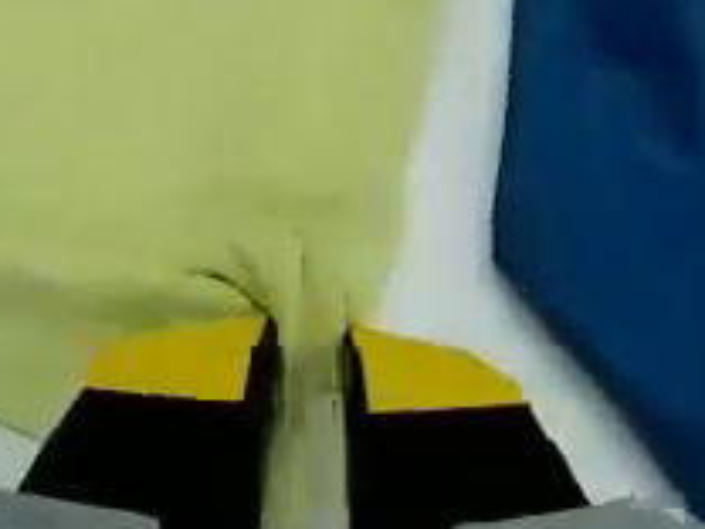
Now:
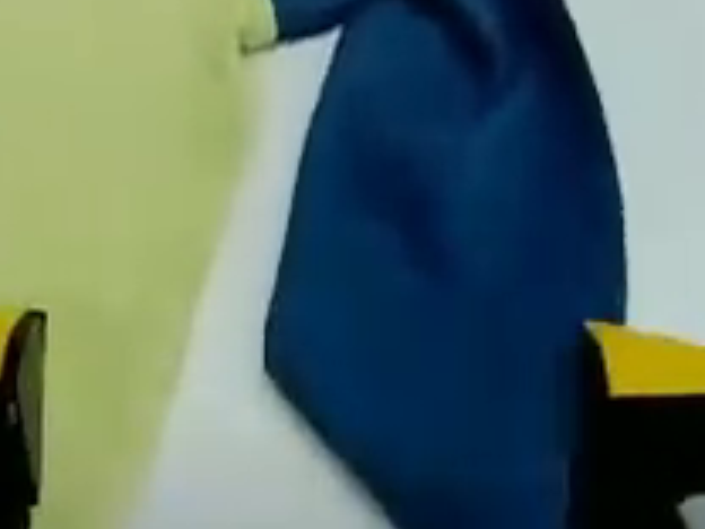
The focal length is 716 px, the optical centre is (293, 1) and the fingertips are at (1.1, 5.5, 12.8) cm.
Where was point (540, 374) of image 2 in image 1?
out of view
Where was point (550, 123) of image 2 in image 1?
out of view
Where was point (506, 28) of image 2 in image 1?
out of view
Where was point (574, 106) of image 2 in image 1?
out of view
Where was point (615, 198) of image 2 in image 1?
out of view
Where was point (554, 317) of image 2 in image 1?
out of view
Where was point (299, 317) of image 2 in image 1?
[534, 195]
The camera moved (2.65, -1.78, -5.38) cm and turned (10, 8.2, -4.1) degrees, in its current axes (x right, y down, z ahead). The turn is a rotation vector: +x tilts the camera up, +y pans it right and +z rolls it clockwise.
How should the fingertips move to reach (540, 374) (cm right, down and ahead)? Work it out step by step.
In image 1: out of view, so can't triangulate
Estimated depth ≈ 15.7 cm
Right of the camera ≈ 6.3 cm
Down from the camera ≈ 9.5 cm
From the fingertips = (right, down, depth) − fingertips = (6.3, 9.5, 15.7) − (1.1, 5.5, 12.8) = (5.2, 4.0, 2.9) cm
Would closing now pinch that exact spot? no
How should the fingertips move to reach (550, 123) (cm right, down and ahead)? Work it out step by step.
In image 1: out of view, so can't triangulate
Estimated depth ≈ 21.1 cm
Right of the camera ≈ 8.0 cm
Down from the camera ≈ 3.8 cm
From the fingertips = (right, down, depth) − fingertips = (8.0, 3.8, 21.1) − (1.1, 5.5, 12.8) = (6.9, -1.7, 8.3) cm
Would closing now pinch that exact spot? no
